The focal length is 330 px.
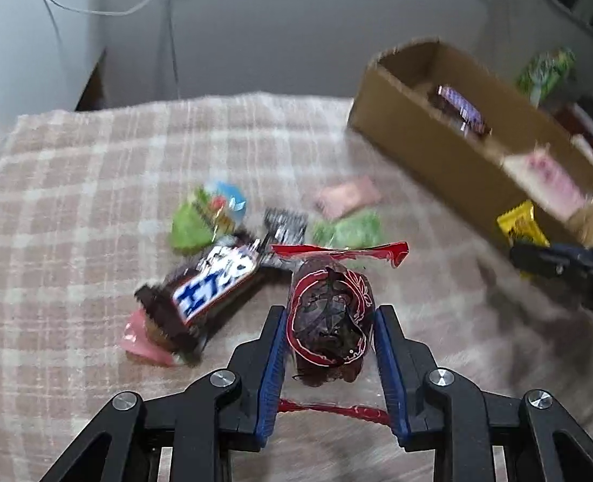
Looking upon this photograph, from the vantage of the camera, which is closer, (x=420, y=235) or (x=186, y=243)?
(x=186, y=243)

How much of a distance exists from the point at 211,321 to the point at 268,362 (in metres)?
0.09

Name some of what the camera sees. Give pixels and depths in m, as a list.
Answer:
- dark snack (331,317): 0.113 m
- pink sachet (347,198): 0.229 m
- green-blue wrapper (209,214): 0.188 m
- blue-labelled chocolate bar (209,290): 0.158 m
- checked tablecloth (68,206): 0.188 m
- black sachet (285,225): 0.211 m

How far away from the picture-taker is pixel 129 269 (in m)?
0.18

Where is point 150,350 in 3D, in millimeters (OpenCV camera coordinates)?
(-76, 56, 153)

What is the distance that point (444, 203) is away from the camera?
0.25 meters

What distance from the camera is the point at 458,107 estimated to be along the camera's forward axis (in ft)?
0.95

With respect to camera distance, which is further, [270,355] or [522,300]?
[522,300]

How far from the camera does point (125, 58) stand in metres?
0.54

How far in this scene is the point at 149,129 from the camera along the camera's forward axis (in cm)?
23.2

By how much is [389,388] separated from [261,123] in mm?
227

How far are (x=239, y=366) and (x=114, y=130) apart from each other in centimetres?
22.4

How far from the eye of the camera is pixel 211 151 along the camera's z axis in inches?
9.15

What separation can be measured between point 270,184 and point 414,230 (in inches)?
4.29

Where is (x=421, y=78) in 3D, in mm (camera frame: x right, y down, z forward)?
(143, -191, 335)

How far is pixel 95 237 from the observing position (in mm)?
182

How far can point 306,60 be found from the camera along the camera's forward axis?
649mm

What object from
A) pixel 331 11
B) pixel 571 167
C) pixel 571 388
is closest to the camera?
pixel 571 388
